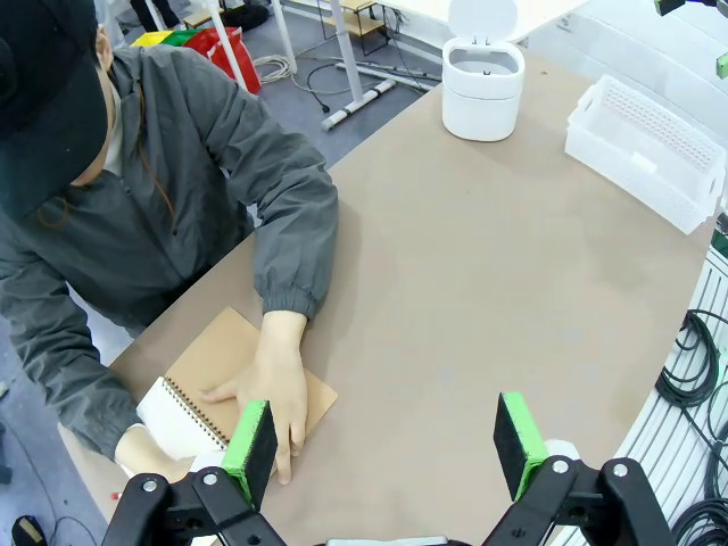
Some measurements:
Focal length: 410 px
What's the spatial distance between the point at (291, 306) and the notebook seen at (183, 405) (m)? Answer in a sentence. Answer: The distance from the point at (291, 306) to the notebook seen at (183, 405) is 0.205 meters.
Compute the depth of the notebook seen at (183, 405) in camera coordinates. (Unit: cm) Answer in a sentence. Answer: In this image, the depth of the notebook seen at (183, 405) is roughly 49.7 centimeters.
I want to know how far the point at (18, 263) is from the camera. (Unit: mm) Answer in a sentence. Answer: The range from the camera to the point at (18, 263) is 424 millimeters.
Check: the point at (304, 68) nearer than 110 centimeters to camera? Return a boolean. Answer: false
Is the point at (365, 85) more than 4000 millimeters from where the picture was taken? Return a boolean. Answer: false
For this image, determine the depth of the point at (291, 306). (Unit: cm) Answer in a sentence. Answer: The point at (291, 306) lies at roughly 49.1 centimeters from the camera.
